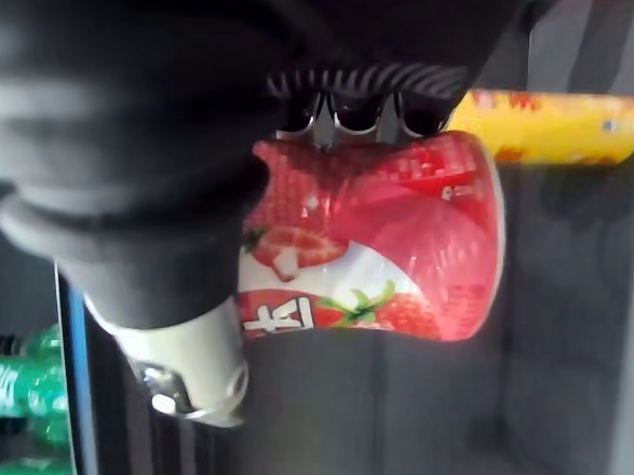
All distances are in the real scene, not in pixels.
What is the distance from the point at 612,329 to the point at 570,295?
53 millimetres

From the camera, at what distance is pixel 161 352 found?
67 mm

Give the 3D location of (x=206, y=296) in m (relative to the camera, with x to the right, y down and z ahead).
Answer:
(-0.022, 0.012, 0.065)

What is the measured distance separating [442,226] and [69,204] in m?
0.08

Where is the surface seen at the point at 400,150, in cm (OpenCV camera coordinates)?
(2.4, -2.5, 9.8)

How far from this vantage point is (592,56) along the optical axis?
320 mm

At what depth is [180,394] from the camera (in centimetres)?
7.4

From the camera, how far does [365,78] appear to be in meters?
0.07

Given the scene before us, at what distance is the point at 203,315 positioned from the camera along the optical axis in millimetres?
67

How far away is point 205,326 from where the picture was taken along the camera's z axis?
68mm

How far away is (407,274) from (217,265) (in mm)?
53

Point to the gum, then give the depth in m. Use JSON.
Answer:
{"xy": [399, 239], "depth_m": 0.092}

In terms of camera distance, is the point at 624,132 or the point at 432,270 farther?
the point at 624,132

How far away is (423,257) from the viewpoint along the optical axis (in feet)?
0.30

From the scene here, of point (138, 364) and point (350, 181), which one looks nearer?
point (138, 364)

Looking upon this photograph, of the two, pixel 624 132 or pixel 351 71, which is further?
pixel 624 132

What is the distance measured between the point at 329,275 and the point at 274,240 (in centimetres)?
1.9

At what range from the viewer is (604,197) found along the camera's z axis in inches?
12.32
